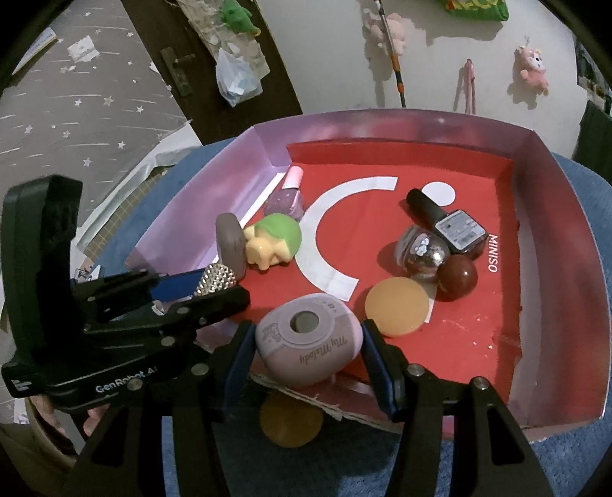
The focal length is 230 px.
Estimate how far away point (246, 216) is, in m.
0.254
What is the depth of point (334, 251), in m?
0.186
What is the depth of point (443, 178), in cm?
18.7
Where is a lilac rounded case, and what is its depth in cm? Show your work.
Position in the image: (308, 346)
Endpoints: (263, 363), (354, 315)
Span in pixels = sqrt((354 - 263)^2 + (363 - 315)^2) = 103 px
Real span ≈ 4.8 cm
Depth = focal length * real span / span in pixels = 230 * 4.8 / 103 = 10.7 cm
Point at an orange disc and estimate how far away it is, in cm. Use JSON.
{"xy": [396, 312], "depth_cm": 12.4}
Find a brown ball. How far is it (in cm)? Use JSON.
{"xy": [457, 276], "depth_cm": 11.7}
